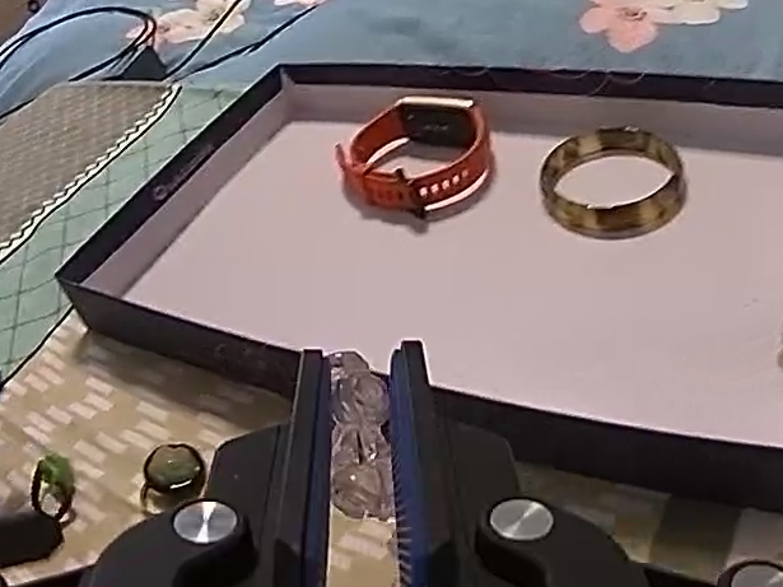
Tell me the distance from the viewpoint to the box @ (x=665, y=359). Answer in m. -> 0.241 m
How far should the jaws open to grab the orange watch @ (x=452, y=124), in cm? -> 7.0 cm
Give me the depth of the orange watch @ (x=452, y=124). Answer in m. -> 0.365 m
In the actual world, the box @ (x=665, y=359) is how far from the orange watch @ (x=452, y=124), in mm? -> 161 mm
